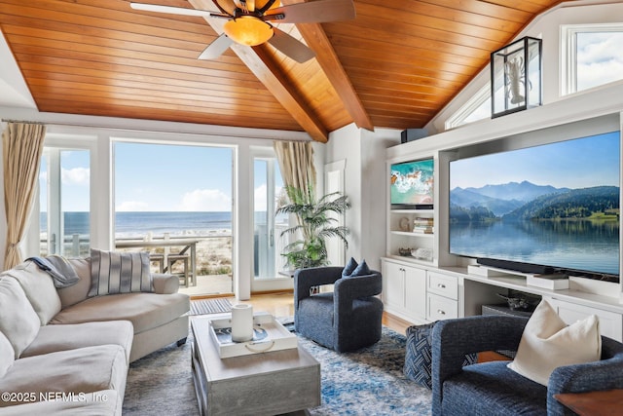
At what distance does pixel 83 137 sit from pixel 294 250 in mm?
3253

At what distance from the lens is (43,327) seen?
9.05ft

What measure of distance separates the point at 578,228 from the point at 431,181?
5.65 ft

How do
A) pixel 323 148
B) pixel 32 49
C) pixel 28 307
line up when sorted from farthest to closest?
1. pixel 323 148
2. pixel 32 49
3. pixel 28 307

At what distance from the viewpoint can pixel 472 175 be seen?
159 inches

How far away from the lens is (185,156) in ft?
41.3

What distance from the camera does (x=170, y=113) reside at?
5207 mm

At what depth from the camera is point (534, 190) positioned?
11.0 feet

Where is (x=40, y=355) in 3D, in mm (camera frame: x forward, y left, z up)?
(2320, 1600, -867)

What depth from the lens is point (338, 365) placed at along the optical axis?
3180 mm

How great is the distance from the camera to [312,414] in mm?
2438

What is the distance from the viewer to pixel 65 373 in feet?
6.50

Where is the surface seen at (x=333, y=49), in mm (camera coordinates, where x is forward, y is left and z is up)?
(3846, -214, 1552)

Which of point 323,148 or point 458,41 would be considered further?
point 323,148

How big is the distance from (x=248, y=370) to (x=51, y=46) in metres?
3.77

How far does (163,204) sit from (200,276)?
4642 mm

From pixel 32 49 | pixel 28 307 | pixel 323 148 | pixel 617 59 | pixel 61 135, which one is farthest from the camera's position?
pixel 323 148

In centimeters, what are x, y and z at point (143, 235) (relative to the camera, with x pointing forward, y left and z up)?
(1252, 535, -87)

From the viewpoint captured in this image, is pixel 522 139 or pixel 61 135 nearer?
pixel 522 139

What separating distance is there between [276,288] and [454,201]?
10.3ft

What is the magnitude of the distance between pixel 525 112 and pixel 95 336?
3715 millimetres

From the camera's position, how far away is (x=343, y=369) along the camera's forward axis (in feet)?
10.2
